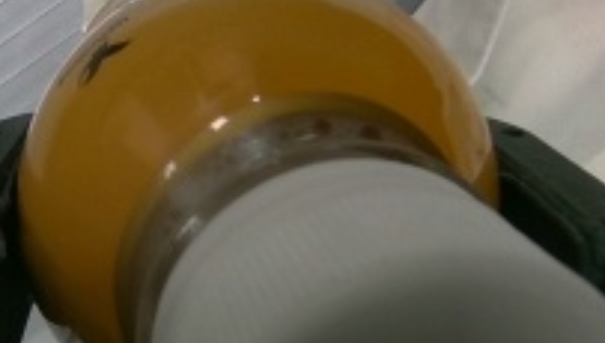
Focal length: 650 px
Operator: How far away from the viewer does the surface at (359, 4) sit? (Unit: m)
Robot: 0.083 metres
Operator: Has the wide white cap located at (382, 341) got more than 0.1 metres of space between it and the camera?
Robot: no
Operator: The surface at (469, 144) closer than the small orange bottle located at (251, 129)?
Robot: no
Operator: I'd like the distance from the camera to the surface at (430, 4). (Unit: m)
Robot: 0.184 metres
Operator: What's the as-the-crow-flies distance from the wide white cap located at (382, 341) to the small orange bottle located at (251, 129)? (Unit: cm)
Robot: 2.7 centimetres
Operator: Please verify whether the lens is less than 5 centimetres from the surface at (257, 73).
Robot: no
